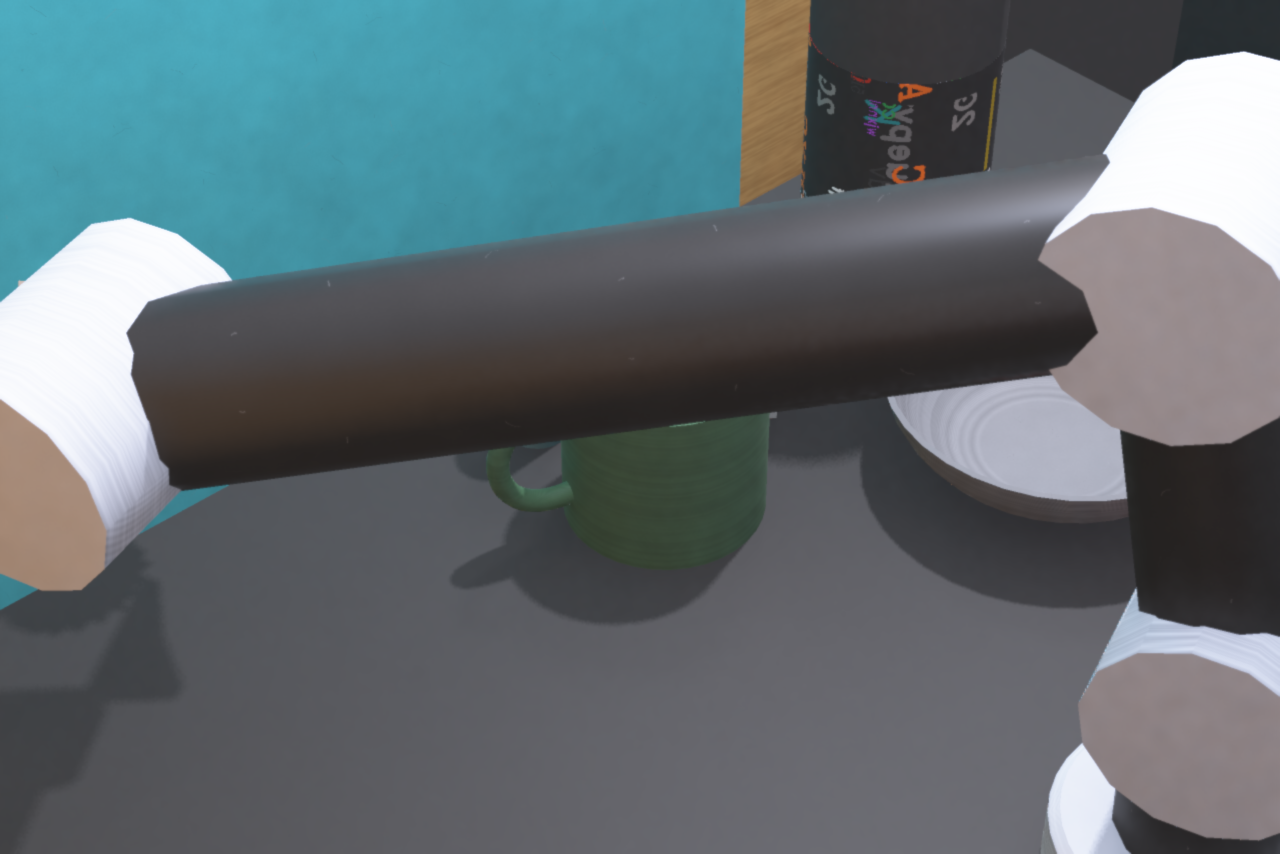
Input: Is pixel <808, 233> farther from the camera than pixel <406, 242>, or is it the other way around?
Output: I'd go with pixel <406, 242>.
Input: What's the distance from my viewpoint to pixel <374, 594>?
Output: About 0.998 m.
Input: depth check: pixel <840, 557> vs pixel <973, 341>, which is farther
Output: Pixel <840, 557>, it's more distant.
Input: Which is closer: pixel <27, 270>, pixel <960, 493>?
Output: Pixel <960, 493> is the nearer one.
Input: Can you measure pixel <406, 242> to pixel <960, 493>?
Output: I get 0.487 m.
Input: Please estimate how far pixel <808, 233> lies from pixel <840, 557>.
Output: Roughly 0.338 m in a straight line.
